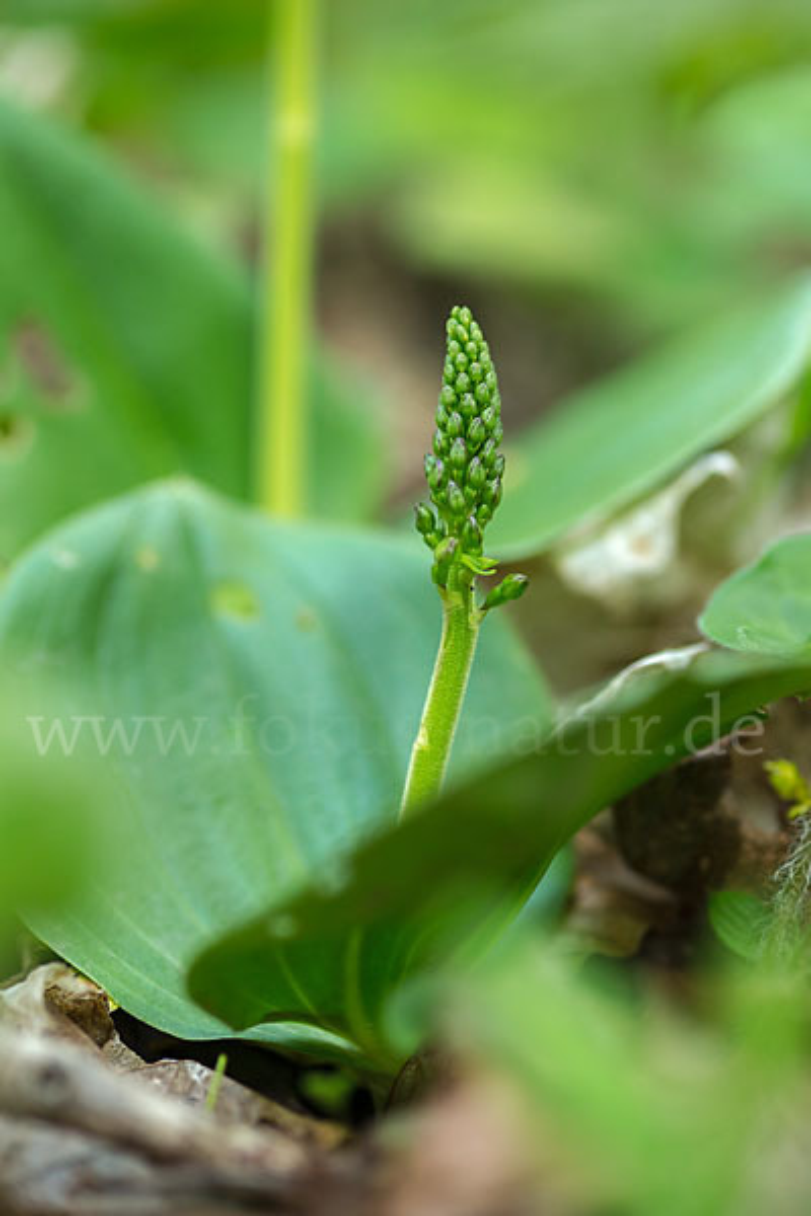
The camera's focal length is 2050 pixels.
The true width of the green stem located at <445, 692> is 0.5cm.
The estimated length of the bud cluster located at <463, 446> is 3.7cm.
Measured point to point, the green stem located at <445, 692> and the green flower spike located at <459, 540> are 2.3cm apart.
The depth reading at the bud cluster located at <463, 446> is 30.8cm.
